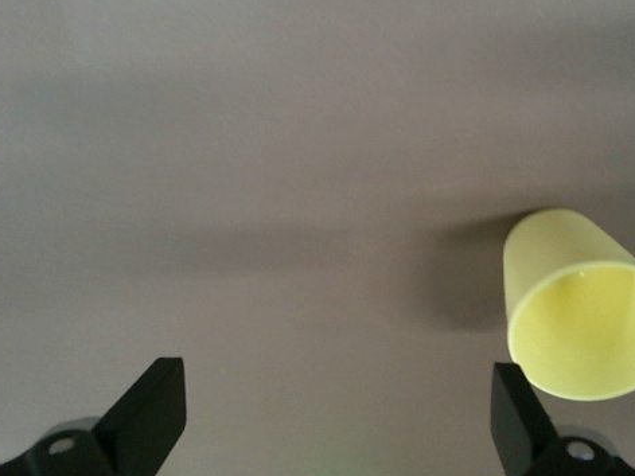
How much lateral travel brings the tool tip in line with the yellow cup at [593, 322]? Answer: Right: 0.130 m
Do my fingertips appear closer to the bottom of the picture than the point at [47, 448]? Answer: No
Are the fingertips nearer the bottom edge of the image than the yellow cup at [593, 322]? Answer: Yes
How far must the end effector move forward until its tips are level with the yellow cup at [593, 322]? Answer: ~0.116 m
